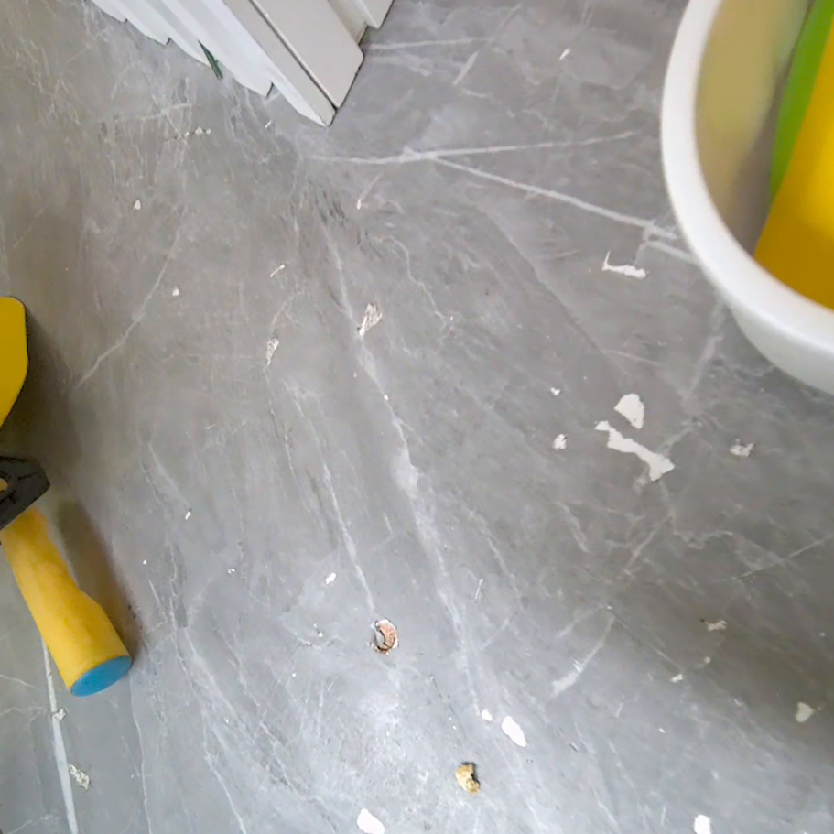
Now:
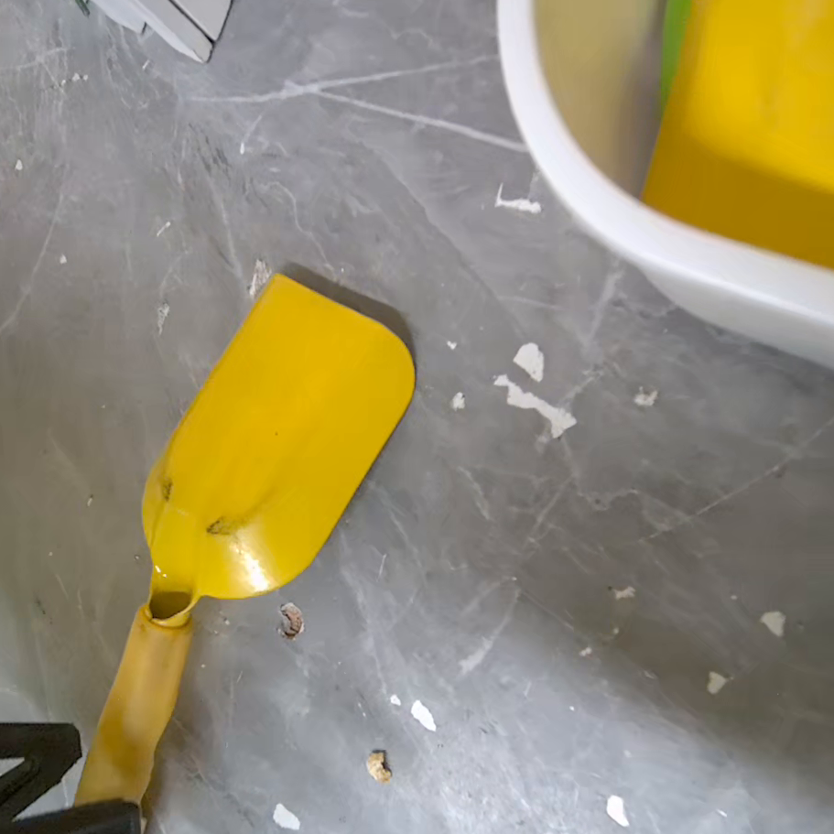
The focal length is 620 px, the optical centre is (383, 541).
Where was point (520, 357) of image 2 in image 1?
[621, 406]
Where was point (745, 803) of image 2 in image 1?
[830, 826]
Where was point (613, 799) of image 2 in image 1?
[700, 818]
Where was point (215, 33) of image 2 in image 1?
[339, 101]
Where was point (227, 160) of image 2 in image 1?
[343, 213]
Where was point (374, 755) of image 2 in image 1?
[464, 767]
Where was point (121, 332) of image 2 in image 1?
[229, 361]
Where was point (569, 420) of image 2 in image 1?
[667, 465]
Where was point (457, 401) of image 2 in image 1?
[558, 442]
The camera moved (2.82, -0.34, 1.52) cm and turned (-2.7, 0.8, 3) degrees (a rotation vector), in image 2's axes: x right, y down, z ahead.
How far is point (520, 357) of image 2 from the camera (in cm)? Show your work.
In image 1: (621, 406)
Lens distortion: small, but non-square pixels can throw off triangulation
Estimated depth ≈ 16.4 cm
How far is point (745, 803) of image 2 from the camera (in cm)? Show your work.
In image 1: (830, 826)
Lens distortion: small, but non-square pixels can throw off triangulation
Estimated depth ≈ 14.1 cm
